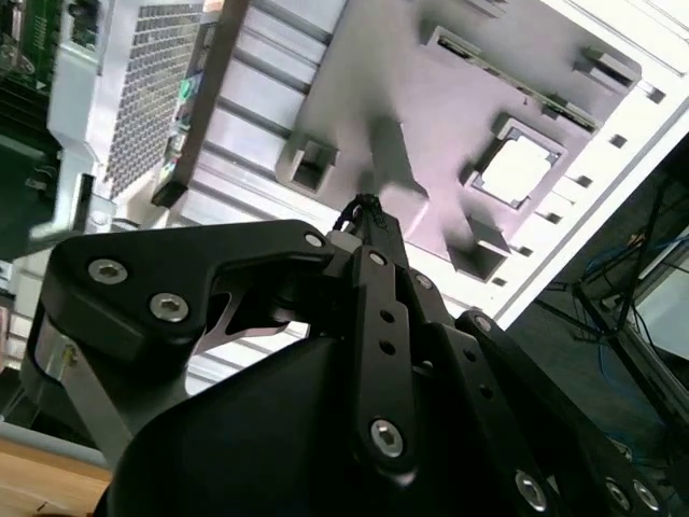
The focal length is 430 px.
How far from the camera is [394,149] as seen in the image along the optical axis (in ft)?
0.921

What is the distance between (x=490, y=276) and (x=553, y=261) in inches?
3.49

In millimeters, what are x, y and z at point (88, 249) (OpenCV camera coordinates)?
(-47, -1, 79)

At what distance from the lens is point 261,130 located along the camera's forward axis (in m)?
0.354

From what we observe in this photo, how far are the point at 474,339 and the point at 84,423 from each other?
0.087m

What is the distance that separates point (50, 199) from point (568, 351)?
166.1cm

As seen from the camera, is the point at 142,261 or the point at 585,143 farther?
the point at 585,143

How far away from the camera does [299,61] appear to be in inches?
12.78

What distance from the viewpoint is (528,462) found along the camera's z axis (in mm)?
73

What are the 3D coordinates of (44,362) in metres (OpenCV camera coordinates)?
(-0.058, 0.021, 0.082)

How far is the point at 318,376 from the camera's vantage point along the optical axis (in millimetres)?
80

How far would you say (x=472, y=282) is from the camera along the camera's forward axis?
426 mm

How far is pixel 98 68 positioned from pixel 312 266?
0.135m

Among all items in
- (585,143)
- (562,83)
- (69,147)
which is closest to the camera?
(69,147)

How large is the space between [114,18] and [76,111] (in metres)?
0.042

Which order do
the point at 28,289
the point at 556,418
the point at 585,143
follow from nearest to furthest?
the point at 556,418 → the point at 28,289 → the point at 585,143

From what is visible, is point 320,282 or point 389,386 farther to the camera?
point 320,282

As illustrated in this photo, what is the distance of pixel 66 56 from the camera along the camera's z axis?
0.556 feet

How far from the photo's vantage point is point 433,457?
74mm

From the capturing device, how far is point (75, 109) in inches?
7.07

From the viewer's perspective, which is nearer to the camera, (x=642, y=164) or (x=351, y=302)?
(x=351, y=302)

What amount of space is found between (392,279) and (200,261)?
5.0 centimetres

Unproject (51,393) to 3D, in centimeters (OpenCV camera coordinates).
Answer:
(-5.8, 2.8, 8.4)
